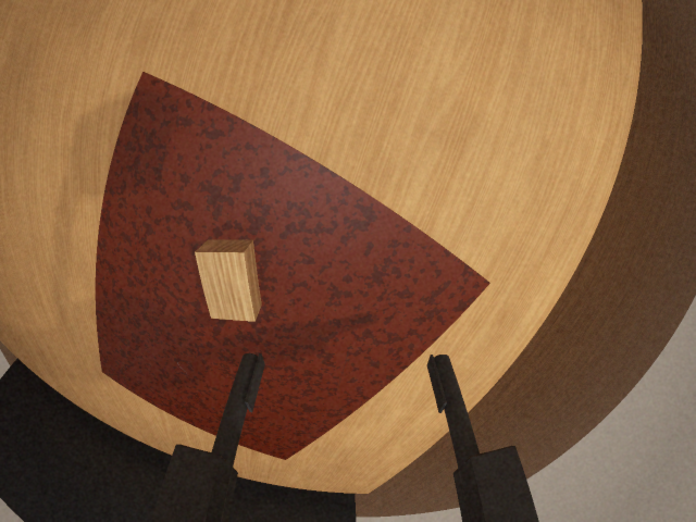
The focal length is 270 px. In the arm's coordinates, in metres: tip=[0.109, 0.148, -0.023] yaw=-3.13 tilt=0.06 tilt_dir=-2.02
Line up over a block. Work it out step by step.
Block: pixel (230, 278)
Where the gripper would land: (344, 309)
Gap right in the image ≈ -0.062 m
Gap up in the image ≈ 0.032 m
Image right, in the arm's axes = (cos(yaw), sin(yaw)) = (cos(-3.13), sin(-3.13)) = (-1.000, -0.012)
Image up, in the arm's axes = (-sin(yaw), cos(yaw)) = (0.012, -1.000)
Move = gap right × image right + gap up × image up = -0.062 × (-1.000, -0.012) + 0.032 × (0.012, -1.000) = (0.062, -0.031) m
Goal = tip + move = (0.109, 0.148) + (0.062, -0.031) = (0.171, 0.117) m
Distance to move = √(0.062² + (-0.031)²) = 0.069 m
Lined up already (within 0.02 m)? 0.069 ≥ 0.02, so no
